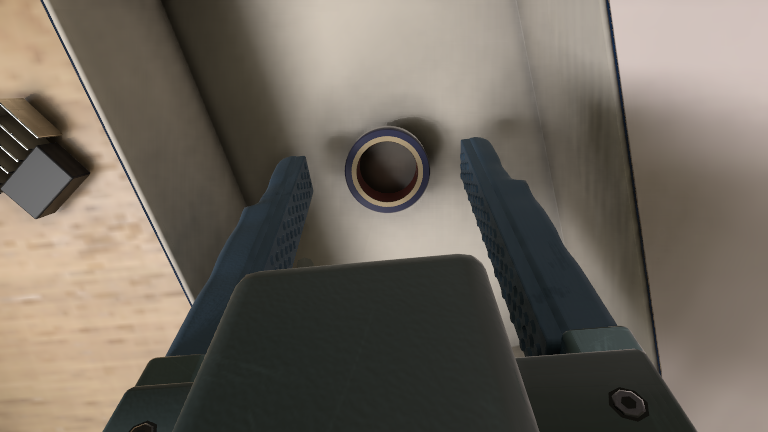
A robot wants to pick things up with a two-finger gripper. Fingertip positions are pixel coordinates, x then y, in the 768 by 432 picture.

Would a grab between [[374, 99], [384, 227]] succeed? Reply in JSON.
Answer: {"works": true}

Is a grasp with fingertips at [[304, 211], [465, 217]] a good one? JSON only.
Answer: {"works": false, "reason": "slips"}

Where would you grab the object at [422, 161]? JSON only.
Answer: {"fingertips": [[323, 157], [451, 174]]}

